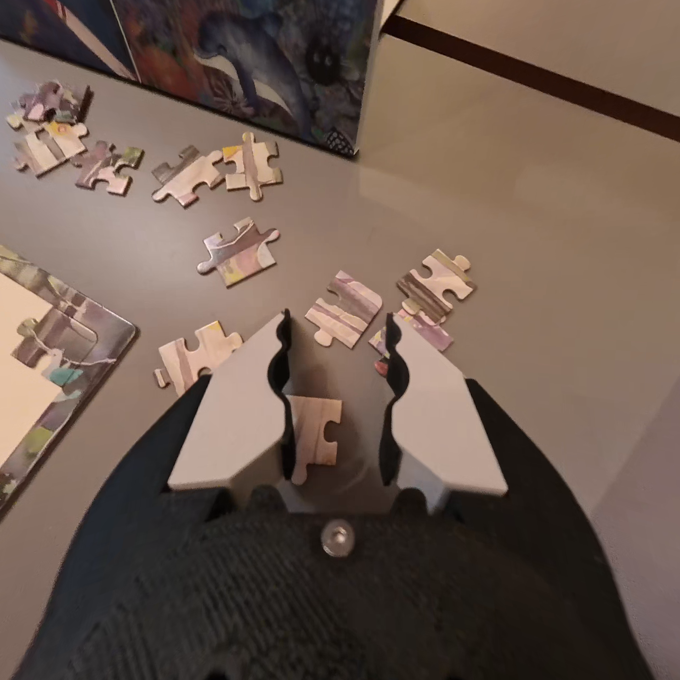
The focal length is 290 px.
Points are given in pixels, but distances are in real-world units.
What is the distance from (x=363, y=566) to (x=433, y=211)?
0.583 ft

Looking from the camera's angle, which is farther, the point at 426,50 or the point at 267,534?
the point at 426,50

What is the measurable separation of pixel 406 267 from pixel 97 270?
6.90 inches

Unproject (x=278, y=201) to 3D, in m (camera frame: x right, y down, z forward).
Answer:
(-0.037, -0.084, 0.173)

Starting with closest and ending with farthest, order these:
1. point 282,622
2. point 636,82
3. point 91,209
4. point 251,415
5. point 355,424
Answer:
point 282,622
point 251,415
point 355,424
point 91,209
point 636,82

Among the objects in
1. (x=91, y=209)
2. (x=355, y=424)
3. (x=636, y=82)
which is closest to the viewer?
(x=355, y=424)

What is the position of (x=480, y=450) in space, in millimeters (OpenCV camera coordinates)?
(34, 27, 69)

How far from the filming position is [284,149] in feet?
0.596

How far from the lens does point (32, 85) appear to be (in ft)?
0.628

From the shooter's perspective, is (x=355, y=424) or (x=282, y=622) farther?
(x=355, y=424)

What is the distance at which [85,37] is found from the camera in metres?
0.178

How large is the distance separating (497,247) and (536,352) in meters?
0.064

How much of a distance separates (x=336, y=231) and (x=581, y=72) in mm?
210

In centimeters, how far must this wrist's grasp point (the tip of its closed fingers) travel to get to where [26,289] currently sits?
17.4

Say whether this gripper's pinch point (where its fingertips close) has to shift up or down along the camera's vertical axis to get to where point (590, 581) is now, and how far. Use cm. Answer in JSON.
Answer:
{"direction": "down", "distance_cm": 5.5}

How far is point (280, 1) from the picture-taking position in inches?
5.24

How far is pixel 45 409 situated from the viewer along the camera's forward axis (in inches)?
5.64

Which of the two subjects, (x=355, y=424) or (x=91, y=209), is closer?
(x=355, y=424)

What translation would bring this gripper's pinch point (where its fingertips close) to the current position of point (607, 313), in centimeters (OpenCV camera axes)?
(14.7, 0.0, 0.4)

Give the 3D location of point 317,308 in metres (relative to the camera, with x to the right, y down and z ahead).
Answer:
(-0.012, -0.017, 0.156)

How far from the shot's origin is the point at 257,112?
176 mm

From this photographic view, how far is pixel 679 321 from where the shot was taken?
6.13 inches

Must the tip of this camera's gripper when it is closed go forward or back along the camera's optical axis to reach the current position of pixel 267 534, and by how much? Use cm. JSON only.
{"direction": "back", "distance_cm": 10.3}

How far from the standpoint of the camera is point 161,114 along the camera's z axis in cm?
18.7

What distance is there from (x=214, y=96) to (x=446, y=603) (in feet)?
0.831

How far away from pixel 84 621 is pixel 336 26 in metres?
0.212

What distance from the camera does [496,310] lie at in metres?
0.158
